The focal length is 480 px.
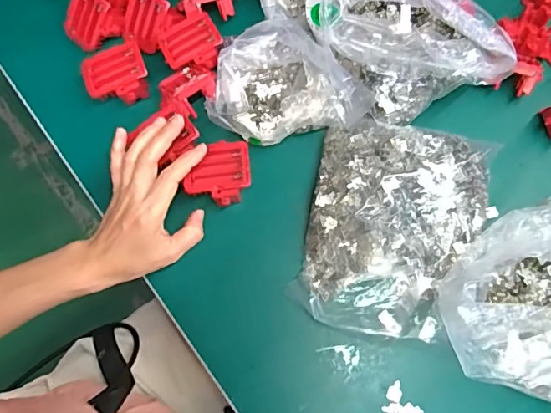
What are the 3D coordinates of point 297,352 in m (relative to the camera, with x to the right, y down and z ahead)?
(0.023, 0.138, 0.481)

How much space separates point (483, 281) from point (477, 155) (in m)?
0.127

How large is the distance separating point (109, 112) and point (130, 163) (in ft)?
0.448

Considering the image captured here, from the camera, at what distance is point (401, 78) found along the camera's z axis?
472mm

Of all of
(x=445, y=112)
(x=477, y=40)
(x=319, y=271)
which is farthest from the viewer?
(x=445, y=112)

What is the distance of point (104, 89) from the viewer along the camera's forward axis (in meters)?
0.530

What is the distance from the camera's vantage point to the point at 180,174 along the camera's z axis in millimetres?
448

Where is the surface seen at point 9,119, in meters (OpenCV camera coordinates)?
(-0.713, -0.240, 1.347)

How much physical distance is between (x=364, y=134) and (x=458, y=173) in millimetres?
103

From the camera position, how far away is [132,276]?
472mm

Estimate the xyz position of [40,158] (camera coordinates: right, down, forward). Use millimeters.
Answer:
(-597, -130, 1283)

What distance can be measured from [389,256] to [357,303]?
58 millimetres

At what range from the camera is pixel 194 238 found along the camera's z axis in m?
0.475

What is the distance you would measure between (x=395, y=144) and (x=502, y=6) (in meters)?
0.290

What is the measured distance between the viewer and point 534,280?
46.7 centimetres

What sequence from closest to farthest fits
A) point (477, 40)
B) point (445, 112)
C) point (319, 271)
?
point (477, 40), point (319, 271), point (445, 112)

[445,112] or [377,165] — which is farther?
[445,112]

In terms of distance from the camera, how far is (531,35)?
51.3 centimetres

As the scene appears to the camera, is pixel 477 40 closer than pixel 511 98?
Yes

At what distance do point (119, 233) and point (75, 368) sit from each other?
19.5cm

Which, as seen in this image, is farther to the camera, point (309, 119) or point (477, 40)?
point (309, 119)

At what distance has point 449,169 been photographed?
46.7 centimetres

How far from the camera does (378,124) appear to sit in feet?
1.615
